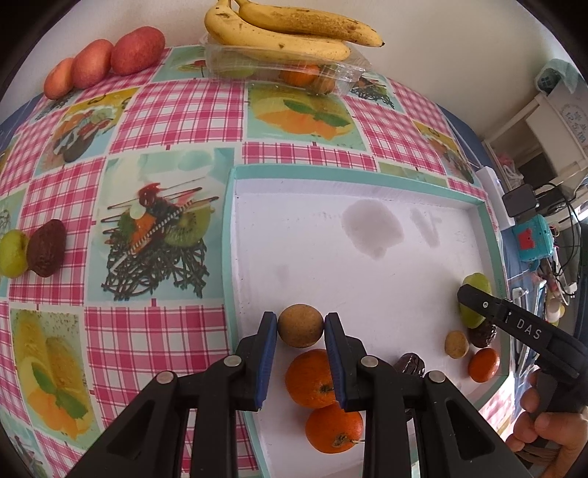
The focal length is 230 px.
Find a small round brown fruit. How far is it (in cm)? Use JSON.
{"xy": [300, 331], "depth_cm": 11.7}
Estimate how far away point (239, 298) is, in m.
0.14
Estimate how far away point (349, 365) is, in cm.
7.8
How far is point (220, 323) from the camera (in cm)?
13.1
